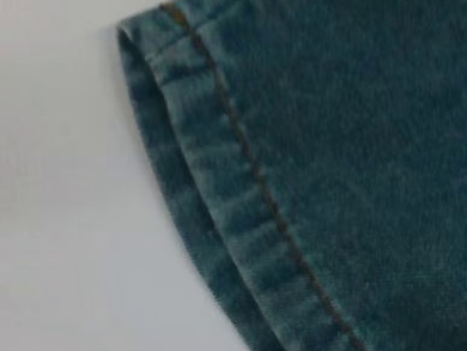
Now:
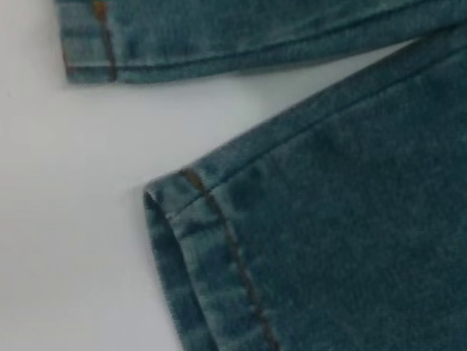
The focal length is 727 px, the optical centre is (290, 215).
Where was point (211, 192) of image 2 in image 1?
[197, 30]
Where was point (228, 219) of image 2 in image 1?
[217, 64]
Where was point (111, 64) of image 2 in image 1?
out of view
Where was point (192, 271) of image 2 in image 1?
[177, 123]
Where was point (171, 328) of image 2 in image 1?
[155, 190]
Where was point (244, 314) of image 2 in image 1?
[239, 173]
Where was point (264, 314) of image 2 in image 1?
[260, 173]
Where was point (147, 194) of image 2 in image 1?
[122, 32]
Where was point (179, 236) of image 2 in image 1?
[160, 82]
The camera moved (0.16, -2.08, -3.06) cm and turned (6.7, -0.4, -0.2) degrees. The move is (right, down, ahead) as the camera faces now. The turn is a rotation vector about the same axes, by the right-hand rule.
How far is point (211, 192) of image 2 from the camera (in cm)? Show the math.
Same point in image 1: (197, 30)
Lens distortion: small
With the camera's turn undone = (197, 30) rotated by (-6.7, 0.4, 0.2) degrees = (205, 118)
Parallax in y = 118 - 192 = -74 px
Pixels from centre = 118 - 215 = -97 px
Depth = (focal length * move down - pixels from centre * move ahead) / parallax = (727 * (-2.08) - (-97) * (-3.06)) / (-74) = (-1512.16 - 296.82) / (-74) = -1808.98 / (-74) = 24.4 cm
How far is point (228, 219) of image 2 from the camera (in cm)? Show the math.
Same point in image 1: (217, 64)
Lens distortion: small
With the camera's turn undone = (217, 64) rotated by (-6.7, 0.4, 0.2) degrees = (224, 151)
Parallax in y = 151 - 219 = -68 px
Pixels from centre = 151 - 215 = -64 px
Depth = (focal length * move down - pixels from centre * move ahead) / parallax = (727 * (-2.08) - (-64) * (-3.06)) / (-68) = (-1512.16 - 195.84) / (-68) = -1708 / (-68) = 25.1 cm
